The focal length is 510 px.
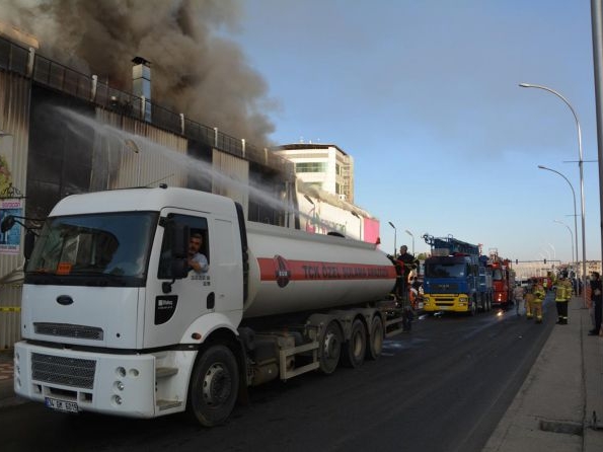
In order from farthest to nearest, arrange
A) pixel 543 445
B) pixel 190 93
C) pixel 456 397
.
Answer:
pixel 190 93 > pixel 456 397 > pixel 543 445

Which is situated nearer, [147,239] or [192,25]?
[147,239]

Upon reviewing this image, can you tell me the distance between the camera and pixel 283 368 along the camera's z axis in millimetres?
7010

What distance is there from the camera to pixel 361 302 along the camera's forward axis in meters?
10.1

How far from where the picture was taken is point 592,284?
13977 mm

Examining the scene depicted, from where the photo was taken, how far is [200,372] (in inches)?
207

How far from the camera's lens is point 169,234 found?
5.18 metres

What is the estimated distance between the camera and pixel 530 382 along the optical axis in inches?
292

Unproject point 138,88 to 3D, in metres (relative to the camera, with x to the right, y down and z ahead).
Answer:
(-5.82, -4.90, 18.49)

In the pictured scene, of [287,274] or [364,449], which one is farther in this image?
[287,274]

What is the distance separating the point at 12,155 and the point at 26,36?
11.8m

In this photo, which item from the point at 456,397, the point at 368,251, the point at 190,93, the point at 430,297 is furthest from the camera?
the point at 190,93

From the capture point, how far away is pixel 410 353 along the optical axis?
10927mm

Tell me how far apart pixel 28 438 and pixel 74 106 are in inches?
379

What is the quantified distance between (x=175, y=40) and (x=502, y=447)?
28664 millimetres

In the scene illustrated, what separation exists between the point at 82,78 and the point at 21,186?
3.90 metres

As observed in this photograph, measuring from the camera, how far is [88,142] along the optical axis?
513 inches

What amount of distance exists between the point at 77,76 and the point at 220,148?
6636mm

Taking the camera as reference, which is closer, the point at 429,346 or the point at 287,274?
the point at 287,274

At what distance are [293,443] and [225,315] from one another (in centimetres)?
159

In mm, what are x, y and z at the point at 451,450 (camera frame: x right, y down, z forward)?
(1404, 2101, 4791)

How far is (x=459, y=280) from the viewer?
20742 millimetres

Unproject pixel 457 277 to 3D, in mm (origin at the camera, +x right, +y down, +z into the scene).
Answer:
(6342, 2080, 20791)
